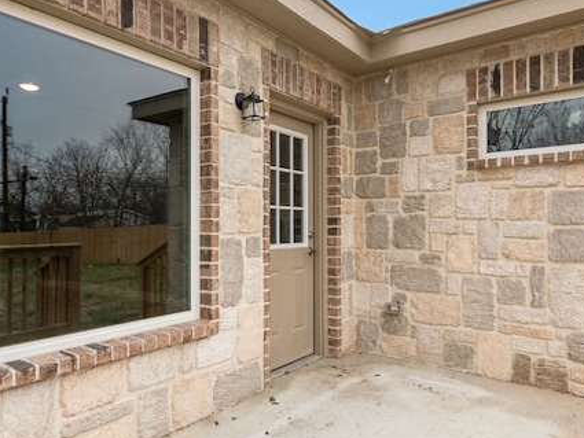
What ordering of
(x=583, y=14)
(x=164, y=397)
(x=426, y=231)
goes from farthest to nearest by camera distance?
(x=426, y=231)
(x=583, y=14)
(x=164, y=397)

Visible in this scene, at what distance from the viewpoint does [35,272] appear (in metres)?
2.17

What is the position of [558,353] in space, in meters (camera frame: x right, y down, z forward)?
(2.00, 1.02, 3.32)

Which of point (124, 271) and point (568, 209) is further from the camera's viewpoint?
point (568, 209)

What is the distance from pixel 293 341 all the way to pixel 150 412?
65.9 inches

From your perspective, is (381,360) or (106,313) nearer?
(106,313)

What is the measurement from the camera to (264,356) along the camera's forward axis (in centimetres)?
330

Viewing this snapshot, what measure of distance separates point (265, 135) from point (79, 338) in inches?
74.8

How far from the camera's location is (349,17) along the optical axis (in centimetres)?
369

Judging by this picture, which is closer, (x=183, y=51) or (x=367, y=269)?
(x=183, y=51)

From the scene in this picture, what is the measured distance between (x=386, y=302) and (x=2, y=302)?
3117 mm

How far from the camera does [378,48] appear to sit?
13.2ft

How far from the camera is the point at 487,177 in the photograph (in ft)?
12.0

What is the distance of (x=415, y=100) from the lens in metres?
4.06

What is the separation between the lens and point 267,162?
3404 millimetres

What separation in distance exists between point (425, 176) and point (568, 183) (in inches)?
43.1

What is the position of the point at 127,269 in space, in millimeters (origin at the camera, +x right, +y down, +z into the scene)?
(-952, 297, 2596)

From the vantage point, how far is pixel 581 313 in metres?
3.25

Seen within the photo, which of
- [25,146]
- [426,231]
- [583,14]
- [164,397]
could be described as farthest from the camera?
[426,231]

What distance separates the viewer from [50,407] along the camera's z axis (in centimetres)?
204

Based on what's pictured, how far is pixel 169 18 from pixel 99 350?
74.8 inches

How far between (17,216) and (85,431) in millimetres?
1098

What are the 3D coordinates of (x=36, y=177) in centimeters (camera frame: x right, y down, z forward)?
(-122, -19, 217)
